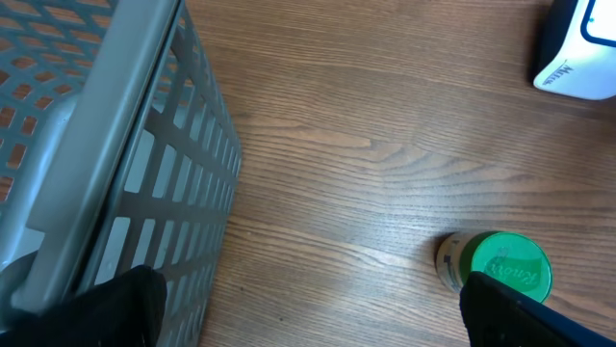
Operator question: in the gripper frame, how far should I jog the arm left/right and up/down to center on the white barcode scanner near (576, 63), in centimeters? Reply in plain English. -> To center the white barcode scanner near (576, 63) on the tool axis, the gripper moves 27.7cm to the right and 3.4cm up.
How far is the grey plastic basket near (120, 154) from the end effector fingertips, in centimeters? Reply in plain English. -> The grey plastic basket near (120, 154) sits 7.2cm from the gripper's fingertips.
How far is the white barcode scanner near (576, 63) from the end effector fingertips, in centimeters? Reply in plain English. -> The white barcode scanner near (576, 63) sits 38.9cm from the gripper's fingertips.
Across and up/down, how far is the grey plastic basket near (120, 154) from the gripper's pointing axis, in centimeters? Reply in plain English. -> The in-plane displacement from the gripper axis to the grey plastic basket near (120, 154) amounts to 5.9cm to the left and 3.4cm up.
